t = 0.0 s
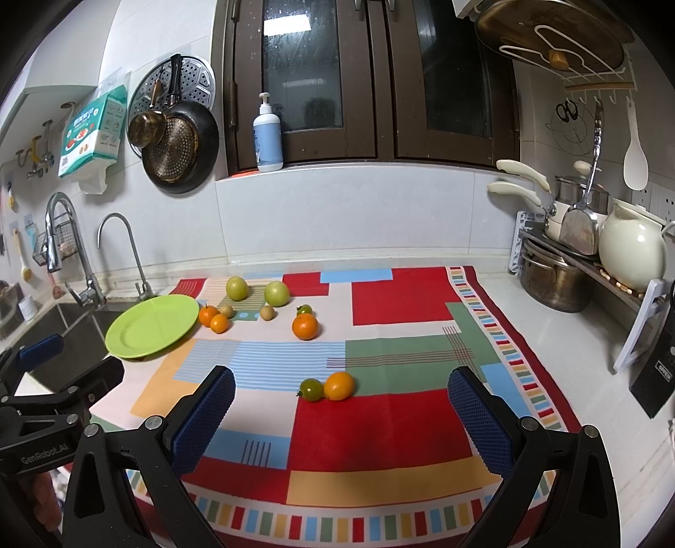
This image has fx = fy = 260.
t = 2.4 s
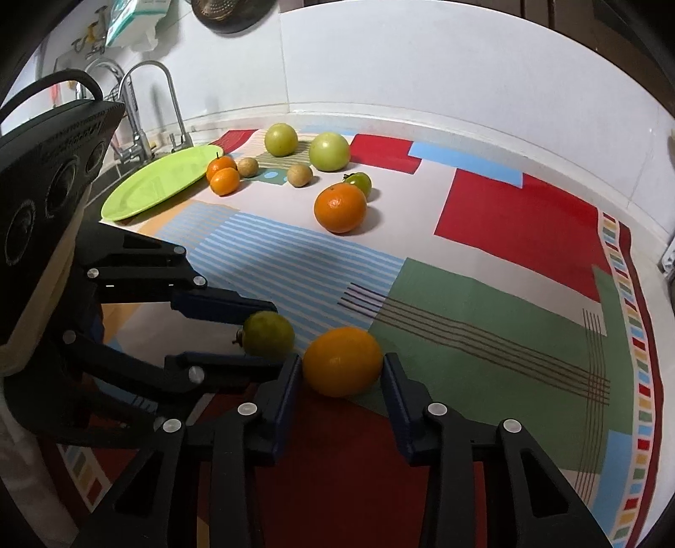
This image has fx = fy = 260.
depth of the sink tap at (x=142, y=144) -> approx. 19.0 inches
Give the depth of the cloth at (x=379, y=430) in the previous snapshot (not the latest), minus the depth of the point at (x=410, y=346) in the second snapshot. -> 4.2 inches
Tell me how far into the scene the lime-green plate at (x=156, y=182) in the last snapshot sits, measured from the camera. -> approx. 12.7 inches
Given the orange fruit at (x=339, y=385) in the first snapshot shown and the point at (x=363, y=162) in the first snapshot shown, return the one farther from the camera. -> the point at (x=363, y=162) in the first snapshot shown
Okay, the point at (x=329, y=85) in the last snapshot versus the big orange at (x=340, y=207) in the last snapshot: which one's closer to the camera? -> the big orange at (x=340, y=207) in the last snapshot
